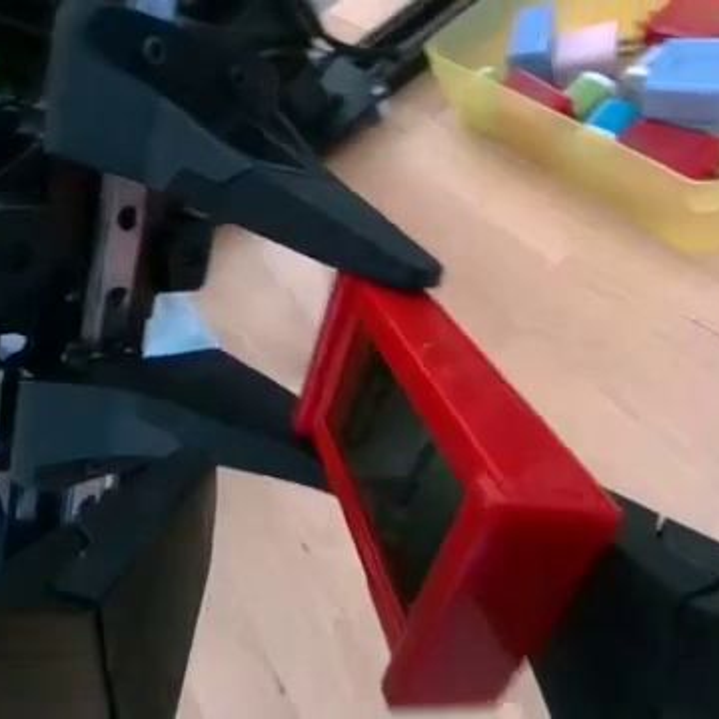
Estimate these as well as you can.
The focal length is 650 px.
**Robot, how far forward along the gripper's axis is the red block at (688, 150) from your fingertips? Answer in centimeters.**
31.2cm

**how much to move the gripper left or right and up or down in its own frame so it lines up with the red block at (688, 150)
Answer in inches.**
Right by 8.9in, then up by 1.4in

